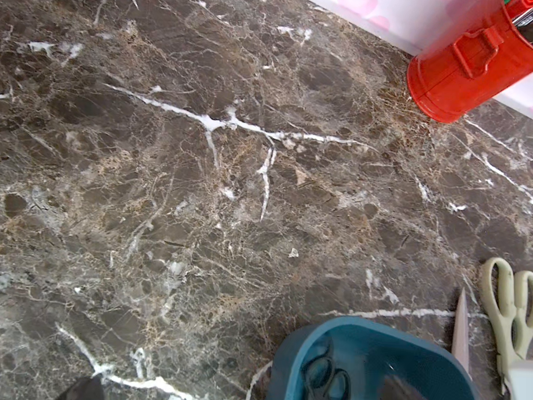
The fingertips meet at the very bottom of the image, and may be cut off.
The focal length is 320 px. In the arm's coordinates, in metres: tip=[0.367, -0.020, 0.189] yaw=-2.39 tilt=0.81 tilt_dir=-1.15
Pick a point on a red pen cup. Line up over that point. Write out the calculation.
Red pen cup: pixel (482, 55)
Spot straight below the gripper: (171, 345)
Offset right in the picture ≈ 0.275 m
Offset up in the picture ≈ 0.248 m
Picture right, in the arm's axes = (cos(yaw), sin(yaw)) = (cos(-2.39), sin(-2.39)) = (-0.731, -0.683)
Picture up, in the arm's axes = (-sin(yaw), cos(yaw)) = (0.683, -0.731)
Move = offset right × picture right + offset up × picture up = 0.275 × (-0.731, -0.683) + 0.248 × (0.683, -0.731) = (-0.032, -0.369) m
Target = tip + move = (0.367, -0.020) + (-0.032, -0.369) = (0.335, -0.389) m
Length of the move = √((-0.032)² + (-0.369)²) = 0.370 m
Lined up already (within 0.02 m)? 0.370 ≥ 0.02, so no
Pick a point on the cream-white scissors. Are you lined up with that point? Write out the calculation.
Cream-white scissors: pixel (513, 317)
Spot straight below the gripper: (171, 345)
Offset right in the picture ≈ 0.360 m
Offset up in the picture ≈ 0.016 m
Picture right, in the arm's axes = (cos(yaw), sin(yaw)) = (cos(-2.39), sin(-2.39)) = (-0.731, -0.683)
Picture up, in the arm's axes = (-sin(yaw), cos(yaw)) = (0.683, -0.731)
Move = offset right × picture right + offset up × picture up = 0.360 × (-0.731, -0.683) + 0.016 × (0.683, -0.731) = (-0.252, -0.258) m
Target = tip + move = (0.367, -0.020) + (-0.252, -0.258) = (0.115, -0.278) m
Length of the move = √((-0.252)² + (-0.258)²) = 0.361 m
Lined up (within 0.02 m)? 0.361 ≥ 0.02, so no
